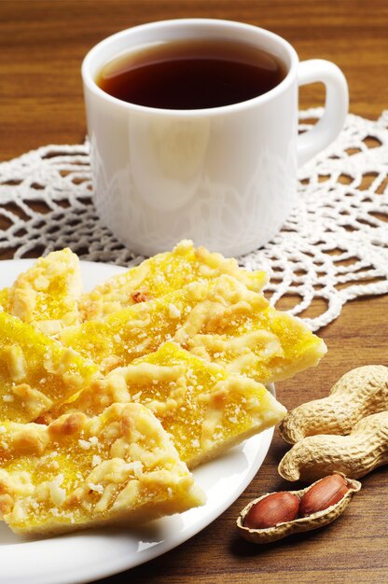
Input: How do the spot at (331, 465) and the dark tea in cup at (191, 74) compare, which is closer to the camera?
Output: The spot at (331, 465)
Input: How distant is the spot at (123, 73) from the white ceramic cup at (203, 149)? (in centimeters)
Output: 5.6 centimeters
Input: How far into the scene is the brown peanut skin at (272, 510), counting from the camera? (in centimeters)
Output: 40.6 centimeters
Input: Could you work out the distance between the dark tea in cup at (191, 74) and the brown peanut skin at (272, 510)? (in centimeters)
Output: 19.4 centimeters
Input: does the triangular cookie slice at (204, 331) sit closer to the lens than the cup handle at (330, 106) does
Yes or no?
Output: Yes
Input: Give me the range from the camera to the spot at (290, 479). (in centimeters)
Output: 42.0 centimeters
